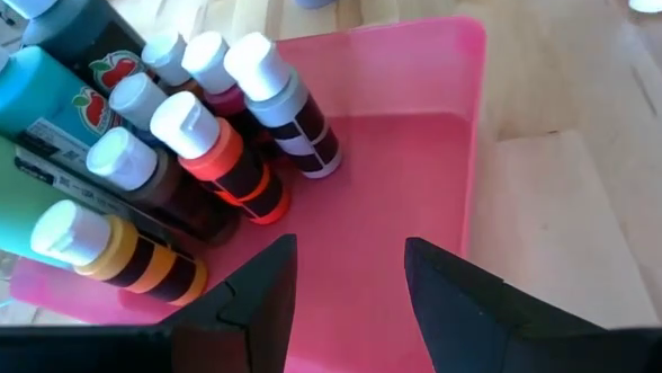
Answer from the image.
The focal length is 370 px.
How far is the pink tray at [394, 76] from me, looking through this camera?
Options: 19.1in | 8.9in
8.9in
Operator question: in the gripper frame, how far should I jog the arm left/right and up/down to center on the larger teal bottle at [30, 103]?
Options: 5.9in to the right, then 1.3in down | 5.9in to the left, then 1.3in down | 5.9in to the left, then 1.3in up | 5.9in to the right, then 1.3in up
5.9in to the left, then 1.3in up
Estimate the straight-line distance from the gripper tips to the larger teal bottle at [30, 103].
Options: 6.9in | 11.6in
6.9in
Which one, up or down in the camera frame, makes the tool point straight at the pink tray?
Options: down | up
up
